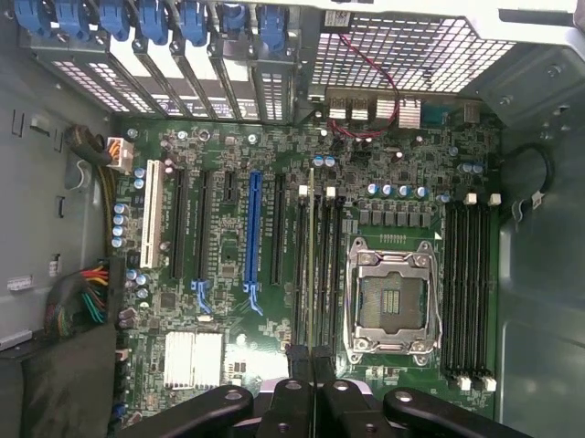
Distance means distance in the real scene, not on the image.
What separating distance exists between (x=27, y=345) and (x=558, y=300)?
327 millimetres

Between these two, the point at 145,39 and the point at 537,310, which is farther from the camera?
the point at 537,310

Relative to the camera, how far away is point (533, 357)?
0.257m

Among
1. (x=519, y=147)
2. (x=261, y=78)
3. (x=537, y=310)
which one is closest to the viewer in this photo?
(x=261, y=78)

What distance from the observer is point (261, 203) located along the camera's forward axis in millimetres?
297

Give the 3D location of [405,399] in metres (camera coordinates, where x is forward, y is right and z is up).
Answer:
(0.094, 0.030, -0.046)

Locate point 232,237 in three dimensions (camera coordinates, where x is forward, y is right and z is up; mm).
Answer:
(296, -49, -12)

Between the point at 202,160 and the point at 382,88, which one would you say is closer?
the point at 382,88

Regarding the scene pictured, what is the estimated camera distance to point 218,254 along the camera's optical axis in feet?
0.968

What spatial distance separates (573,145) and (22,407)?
1.139ft

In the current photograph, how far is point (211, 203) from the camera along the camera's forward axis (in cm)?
29.7

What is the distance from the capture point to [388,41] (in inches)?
7.99

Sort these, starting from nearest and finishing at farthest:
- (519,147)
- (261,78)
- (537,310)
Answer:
(261,78) < (537,310) < (519,147)

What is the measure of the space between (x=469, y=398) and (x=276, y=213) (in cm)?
22.0

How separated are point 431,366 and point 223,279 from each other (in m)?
0.186

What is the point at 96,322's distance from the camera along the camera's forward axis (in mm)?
261

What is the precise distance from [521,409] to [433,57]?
25.9cm

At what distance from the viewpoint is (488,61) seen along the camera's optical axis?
0.218 m

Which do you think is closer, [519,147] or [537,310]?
[537,310]

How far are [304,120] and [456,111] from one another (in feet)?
0.409

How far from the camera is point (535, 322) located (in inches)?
10.12

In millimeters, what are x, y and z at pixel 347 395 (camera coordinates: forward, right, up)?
(97, 15, -47)

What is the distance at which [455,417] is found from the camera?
86mm
